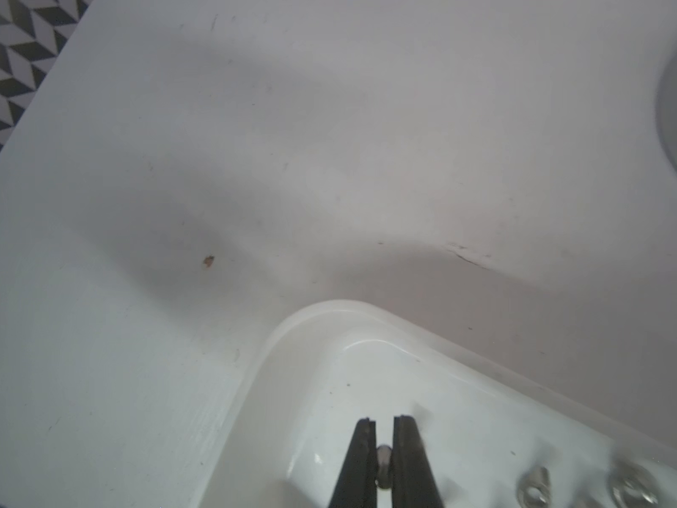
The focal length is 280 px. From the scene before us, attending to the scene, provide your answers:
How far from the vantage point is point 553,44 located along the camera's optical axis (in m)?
0.189

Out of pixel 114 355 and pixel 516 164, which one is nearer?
pixel 516 164

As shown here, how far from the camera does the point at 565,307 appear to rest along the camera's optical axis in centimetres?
15.4

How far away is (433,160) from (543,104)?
0.255 feet

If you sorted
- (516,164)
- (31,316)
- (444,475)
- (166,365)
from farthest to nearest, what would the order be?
(31,316) > (166,365) > (516,164) > (444,475)

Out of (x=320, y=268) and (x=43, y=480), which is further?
(x=43, y=480)

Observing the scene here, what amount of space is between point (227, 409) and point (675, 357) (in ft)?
0.864

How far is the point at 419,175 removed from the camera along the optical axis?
196mm

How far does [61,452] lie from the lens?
0.767 ft

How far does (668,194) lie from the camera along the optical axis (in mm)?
151

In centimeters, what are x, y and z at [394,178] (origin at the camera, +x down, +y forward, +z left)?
(-4.9, 20.1, -4.0)

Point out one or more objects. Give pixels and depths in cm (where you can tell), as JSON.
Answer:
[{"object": "wing nut", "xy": [385, 458], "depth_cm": 7.3}, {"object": "storage box", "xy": [328, 309]}]

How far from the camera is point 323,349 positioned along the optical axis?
0.601ft

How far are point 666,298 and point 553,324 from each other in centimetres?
5.6

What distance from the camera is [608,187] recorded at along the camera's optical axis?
0.160 m

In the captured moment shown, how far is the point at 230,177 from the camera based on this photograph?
0.244m

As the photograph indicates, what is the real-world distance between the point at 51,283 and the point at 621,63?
477mm

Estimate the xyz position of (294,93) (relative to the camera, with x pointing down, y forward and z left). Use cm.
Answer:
(-12.5, 24.4, 3.6)
